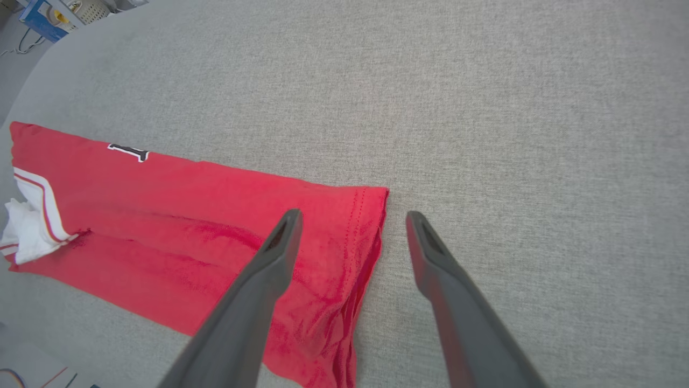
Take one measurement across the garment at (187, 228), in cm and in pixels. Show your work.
Actual span ≈ 12.6 cm
Edges: (170, 327), (200, 162)
Apparent span = √((200 − 170)² + (327 − 162)²) = 168 px
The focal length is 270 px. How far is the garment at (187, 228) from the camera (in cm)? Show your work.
Depth = focal length × actual span / apparent span = 270 × 12.6 / 168 = 20.2 cm
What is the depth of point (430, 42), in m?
0.188
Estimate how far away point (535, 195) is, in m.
0.144
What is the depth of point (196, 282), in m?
0.193
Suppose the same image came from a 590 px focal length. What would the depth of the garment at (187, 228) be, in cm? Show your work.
Depth = focal length × actual span / apparent span = 590 × 12.6 / 168 = 44.2 cm
